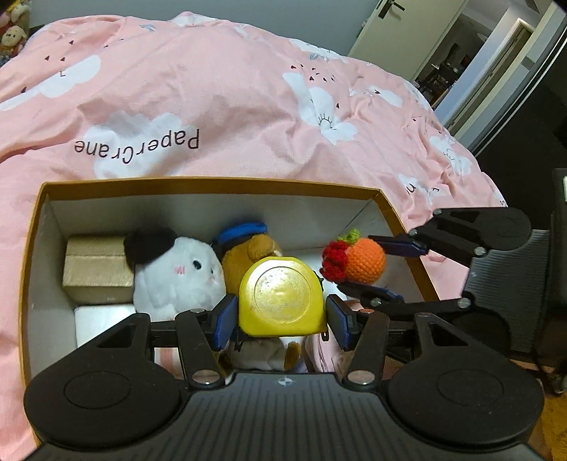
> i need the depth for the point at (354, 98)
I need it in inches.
24.2
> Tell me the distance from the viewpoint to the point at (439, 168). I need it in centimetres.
58.2
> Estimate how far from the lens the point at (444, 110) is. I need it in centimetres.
260.6
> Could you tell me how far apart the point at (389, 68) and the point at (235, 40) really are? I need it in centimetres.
202.4
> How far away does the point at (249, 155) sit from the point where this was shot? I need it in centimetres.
31.4
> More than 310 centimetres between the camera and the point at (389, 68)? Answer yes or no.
No
